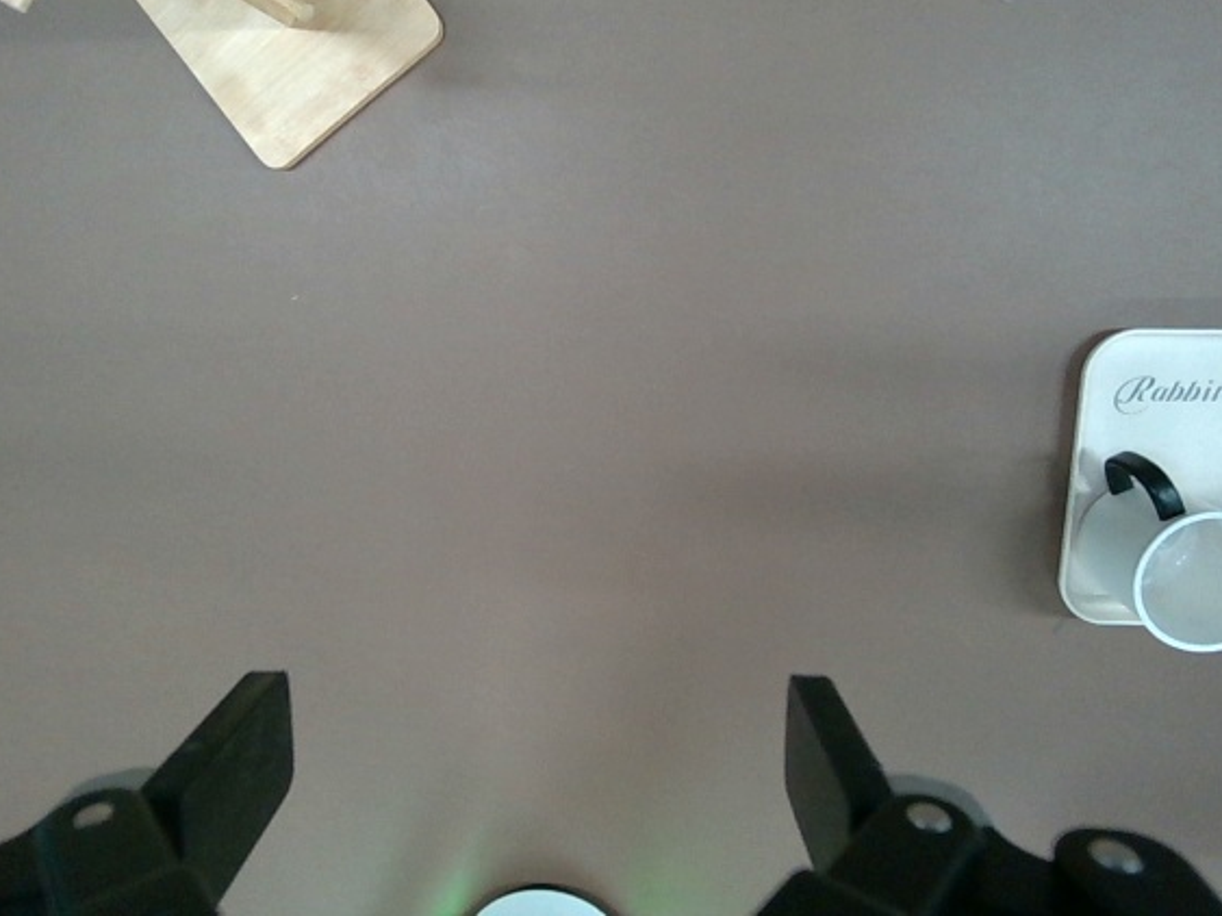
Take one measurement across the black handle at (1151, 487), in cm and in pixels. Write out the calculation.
Real span: about 5.9 cm
Opposite edges: (1105, 463), (1184, 505)
Span in the image = sqrt((1184 - 1105)^2 + (505 - 463)^2) = 89 px
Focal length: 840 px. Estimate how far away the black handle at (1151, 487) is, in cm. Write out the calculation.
Distance = focal length * real span / span in the image = 840 * 5.9 / 89 = 55.7 cm
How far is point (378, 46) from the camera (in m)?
0.57
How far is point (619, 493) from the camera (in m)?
0.63
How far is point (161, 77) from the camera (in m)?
0.59
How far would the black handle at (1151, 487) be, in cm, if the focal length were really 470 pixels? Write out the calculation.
Distance = focal length * real span / span in the image = 470 * 5.9 / 89 = 31.2 cm
